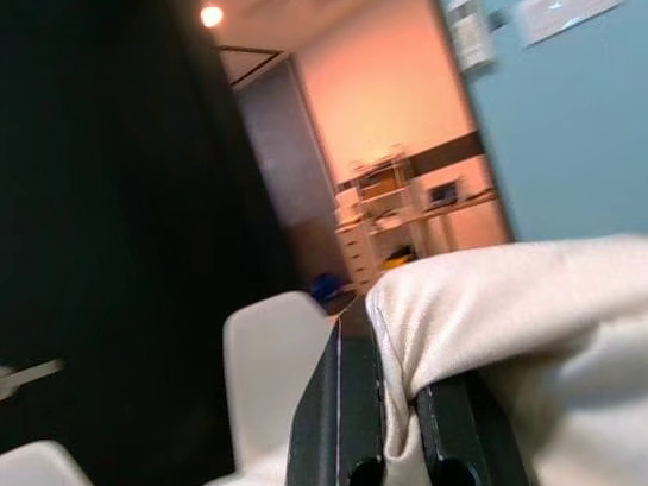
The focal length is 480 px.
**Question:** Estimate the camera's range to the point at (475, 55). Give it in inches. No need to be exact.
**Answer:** Depth: 39 inches.

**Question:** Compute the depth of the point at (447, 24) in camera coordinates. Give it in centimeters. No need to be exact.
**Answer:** It's about 104 centimeters away.

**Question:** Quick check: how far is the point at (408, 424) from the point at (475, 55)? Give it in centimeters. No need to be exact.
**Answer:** Around 106 centimeters, point to point.

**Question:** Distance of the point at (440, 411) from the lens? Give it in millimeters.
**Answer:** About 72 millimeters from the camera.

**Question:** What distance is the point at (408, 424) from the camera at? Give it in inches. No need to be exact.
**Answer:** Roughly 3 inches.

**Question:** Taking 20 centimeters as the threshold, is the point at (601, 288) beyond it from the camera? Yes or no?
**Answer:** no

